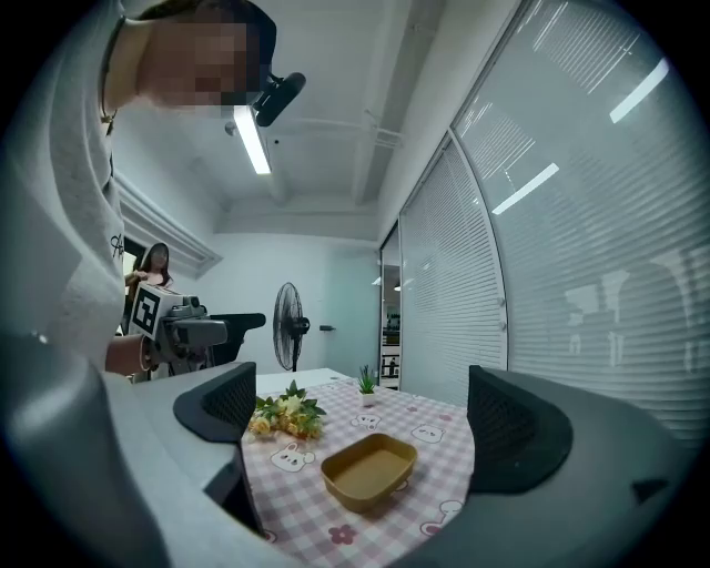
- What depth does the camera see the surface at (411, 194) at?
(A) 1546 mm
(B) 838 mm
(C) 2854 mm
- A
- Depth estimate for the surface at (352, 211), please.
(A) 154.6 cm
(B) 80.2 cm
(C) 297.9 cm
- C
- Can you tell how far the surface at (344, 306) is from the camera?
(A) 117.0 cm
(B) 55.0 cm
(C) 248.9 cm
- C
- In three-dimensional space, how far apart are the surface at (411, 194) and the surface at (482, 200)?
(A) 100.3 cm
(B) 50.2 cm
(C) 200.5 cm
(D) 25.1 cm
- A
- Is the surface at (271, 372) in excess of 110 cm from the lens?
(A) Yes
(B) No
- A
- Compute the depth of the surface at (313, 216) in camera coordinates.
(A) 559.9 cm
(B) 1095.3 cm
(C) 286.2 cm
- C
